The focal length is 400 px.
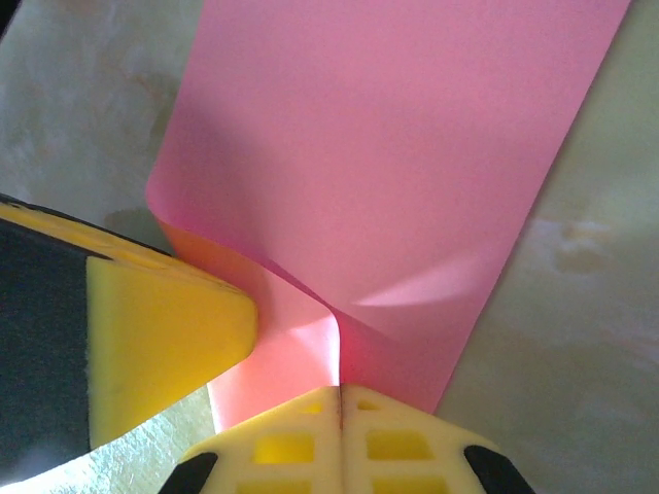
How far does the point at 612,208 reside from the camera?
2.68 inches

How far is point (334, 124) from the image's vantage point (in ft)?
0.307

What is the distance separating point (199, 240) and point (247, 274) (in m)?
0.021

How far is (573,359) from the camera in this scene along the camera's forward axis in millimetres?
72

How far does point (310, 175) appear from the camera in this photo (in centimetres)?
9.8

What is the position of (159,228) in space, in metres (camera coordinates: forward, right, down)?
(0.126, -0.055, -0.006)

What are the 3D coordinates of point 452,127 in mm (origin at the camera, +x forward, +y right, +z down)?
(81, 24, -24)

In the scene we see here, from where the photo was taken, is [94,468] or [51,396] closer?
[51,396]

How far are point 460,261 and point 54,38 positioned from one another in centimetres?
17.0

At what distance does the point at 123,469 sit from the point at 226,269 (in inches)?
3.65

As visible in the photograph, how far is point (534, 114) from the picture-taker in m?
0.073

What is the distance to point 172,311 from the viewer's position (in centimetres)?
8.2

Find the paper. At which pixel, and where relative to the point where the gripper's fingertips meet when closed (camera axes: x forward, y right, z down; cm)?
(411, 144), offset (-0.8, 1.5, -5.8)

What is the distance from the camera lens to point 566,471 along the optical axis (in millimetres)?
73

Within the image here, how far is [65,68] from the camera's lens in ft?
0.485

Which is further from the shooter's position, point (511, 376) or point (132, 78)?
point (132, 78)

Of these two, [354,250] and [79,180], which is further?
[79,180]

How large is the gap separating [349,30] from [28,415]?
0.099 m
